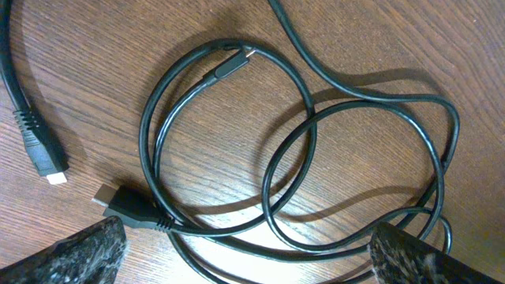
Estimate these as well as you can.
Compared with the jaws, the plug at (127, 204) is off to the left.
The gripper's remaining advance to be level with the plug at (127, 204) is 5.4 centimetres.
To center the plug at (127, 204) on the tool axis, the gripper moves 7.7 centimetres left and 3.2 centimetres down.
